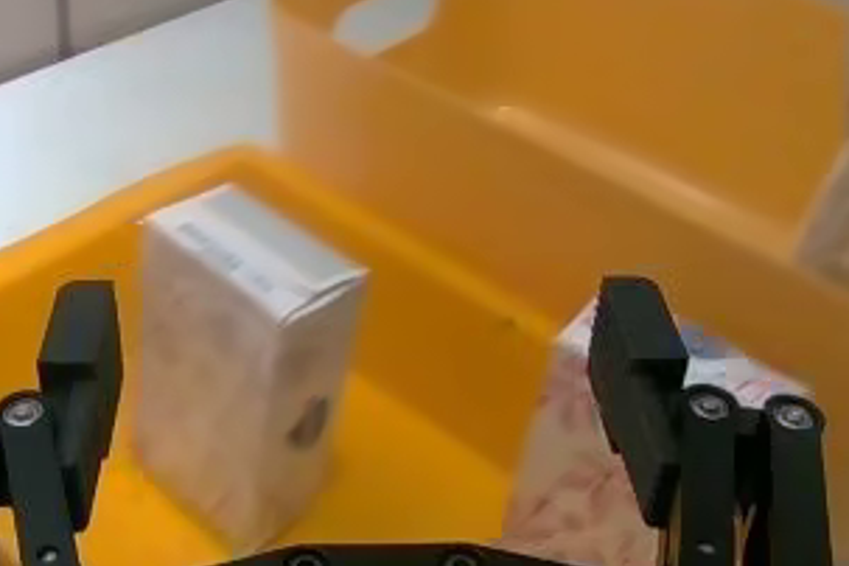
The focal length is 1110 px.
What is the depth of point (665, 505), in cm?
15.1
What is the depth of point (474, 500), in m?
0.372
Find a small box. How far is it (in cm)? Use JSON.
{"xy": [250, 304], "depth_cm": 29.1}
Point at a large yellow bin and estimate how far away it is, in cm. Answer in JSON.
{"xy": [612, 102], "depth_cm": 56.7}
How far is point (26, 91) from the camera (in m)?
0.555
